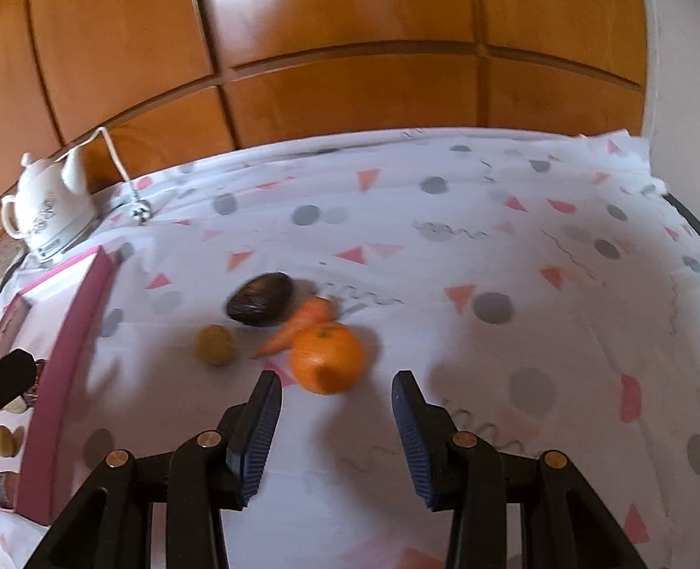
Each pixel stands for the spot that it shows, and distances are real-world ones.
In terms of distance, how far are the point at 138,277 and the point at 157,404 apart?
15.7 cm

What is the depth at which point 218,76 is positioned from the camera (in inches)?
14.61

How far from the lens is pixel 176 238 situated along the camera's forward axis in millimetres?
304

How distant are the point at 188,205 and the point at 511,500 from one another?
1.420 ft

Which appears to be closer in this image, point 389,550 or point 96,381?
point 389,550

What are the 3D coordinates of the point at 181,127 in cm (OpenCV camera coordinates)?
(-26.4, -25.4, 41.2)

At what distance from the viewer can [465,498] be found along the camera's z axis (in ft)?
0.178

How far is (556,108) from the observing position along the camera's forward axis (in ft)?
1.241

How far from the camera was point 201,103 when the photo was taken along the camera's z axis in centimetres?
39.2

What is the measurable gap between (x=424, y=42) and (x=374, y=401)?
1.476ft

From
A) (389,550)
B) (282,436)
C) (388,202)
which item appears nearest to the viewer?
(389,550)

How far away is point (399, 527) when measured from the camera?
0.106 meters

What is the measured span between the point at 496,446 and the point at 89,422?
0.816ft

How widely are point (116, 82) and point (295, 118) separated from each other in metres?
0.325

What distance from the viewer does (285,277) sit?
0.205 meters

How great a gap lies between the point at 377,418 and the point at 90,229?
0.534 meters

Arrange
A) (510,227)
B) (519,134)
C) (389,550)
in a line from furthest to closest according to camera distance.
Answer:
(519,134), (510,227), (389,550)

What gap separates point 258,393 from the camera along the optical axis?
0.315ft

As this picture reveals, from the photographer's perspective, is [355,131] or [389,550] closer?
[389,550]

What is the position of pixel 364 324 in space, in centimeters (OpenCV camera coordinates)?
(0.9, 2.5, 20.0)

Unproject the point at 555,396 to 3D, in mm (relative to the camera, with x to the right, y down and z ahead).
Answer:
(114, 61, 142)

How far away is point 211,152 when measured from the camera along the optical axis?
447 mm

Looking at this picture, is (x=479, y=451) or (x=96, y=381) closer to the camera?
(x=479, y=451)
